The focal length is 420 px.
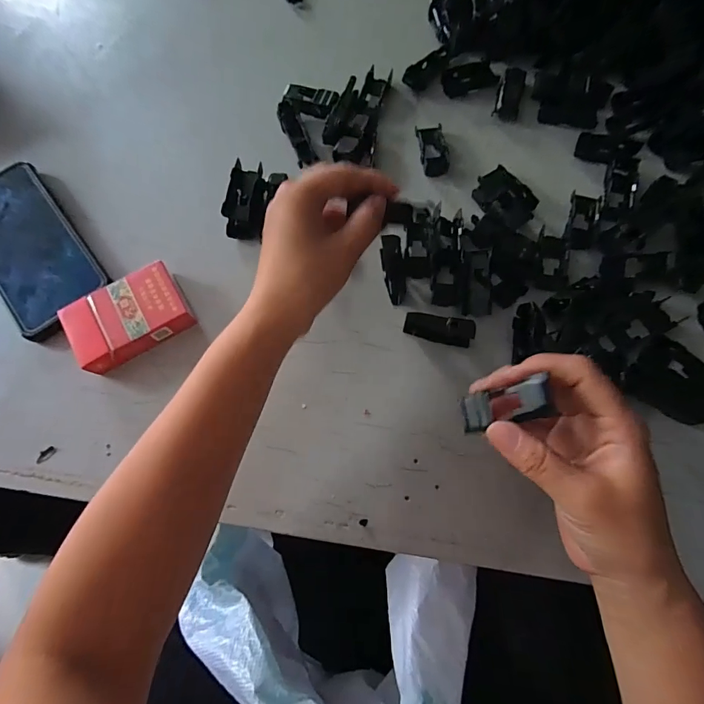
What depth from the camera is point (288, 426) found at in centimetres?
31.8

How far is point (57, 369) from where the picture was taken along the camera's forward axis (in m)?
0.347

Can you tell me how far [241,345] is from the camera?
232mm

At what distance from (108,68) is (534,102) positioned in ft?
1.420

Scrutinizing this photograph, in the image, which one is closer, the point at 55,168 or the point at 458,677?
the point at 458,677

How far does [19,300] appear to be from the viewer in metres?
0.353

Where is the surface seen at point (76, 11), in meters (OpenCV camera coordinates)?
(-0.309, -0.380, 0.475)

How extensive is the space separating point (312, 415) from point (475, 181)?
0.837 feet

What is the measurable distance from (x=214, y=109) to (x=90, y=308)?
248mm

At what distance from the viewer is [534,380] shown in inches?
8.67

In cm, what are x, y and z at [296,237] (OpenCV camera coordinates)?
(-3.1, -6.5, 24.0)

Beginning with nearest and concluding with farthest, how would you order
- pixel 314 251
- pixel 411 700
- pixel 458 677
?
pixel 314 251
pixel 411 700
pixel 458 677

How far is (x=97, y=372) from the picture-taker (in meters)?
0.329

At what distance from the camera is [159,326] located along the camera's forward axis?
0.329 metres

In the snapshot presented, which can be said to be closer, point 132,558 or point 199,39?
point 132,558

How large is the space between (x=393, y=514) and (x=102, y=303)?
0.273 m

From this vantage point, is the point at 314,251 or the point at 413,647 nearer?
the point at 314,251

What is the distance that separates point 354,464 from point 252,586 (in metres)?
0.284

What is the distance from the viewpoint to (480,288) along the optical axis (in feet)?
1.140

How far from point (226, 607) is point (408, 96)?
1.666 feet

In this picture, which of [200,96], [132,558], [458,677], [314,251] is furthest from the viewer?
[200,96]

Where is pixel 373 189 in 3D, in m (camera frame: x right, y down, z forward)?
(0.014, -0.105, 0.274)

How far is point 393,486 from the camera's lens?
12.03 inches
